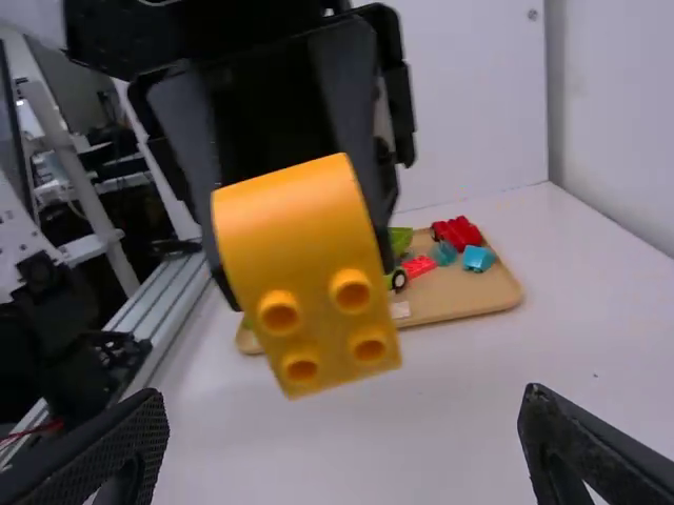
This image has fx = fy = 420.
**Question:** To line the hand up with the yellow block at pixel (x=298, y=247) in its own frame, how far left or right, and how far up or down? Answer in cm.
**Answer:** 0.9 centimetres left, 3.7 centimetres up

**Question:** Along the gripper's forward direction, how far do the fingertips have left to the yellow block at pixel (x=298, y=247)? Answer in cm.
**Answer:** 0.7 centimetres

